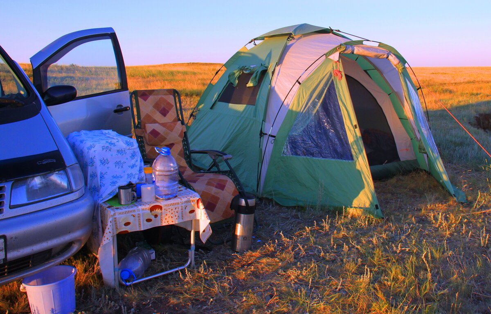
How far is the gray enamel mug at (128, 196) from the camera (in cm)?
277.0
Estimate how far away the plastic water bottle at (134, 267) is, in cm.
302.1
